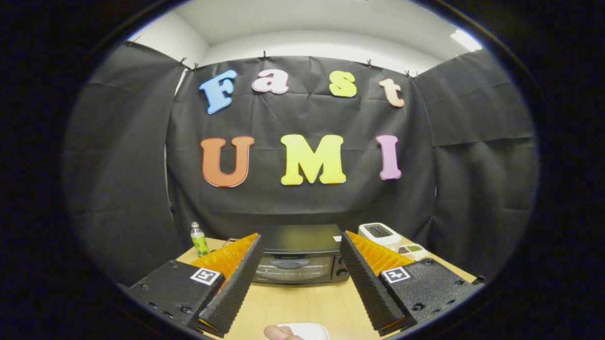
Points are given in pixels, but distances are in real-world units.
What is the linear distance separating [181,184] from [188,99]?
0.644m

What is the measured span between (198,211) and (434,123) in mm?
1715

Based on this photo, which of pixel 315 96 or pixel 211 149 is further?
pixel 315 96

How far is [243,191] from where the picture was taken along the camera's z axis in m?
0.800

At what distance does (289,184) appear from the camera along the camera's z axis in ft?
2.718

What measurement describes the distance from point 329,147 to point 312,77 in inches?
22.25

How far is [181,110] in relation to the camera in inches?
30.50

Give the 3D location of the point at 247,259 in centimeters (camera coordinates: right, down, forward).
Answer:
(-3.9, 7.3, 9.5)

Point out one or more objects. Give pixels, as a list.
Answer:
- white plate [313,332]

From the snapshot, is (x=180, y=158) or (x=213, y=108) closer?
(x=180, y=158)

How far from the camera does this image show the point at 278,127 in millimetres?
871

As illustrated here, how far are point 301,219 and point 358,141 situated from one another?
1.930 feet

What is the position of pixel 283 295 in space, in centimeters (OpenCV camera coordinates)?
(-5.8, 45.0, 36.3)

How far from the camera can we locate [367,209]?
0.839 metres

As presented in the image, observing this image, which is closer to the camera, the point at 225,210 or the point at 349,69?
the point at 225,210

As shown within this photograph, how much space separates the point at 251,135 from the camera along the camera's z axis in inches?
33.44

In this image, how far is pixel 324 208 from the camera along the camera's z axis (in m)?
0.816

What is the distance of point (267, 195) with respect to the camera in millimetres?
809
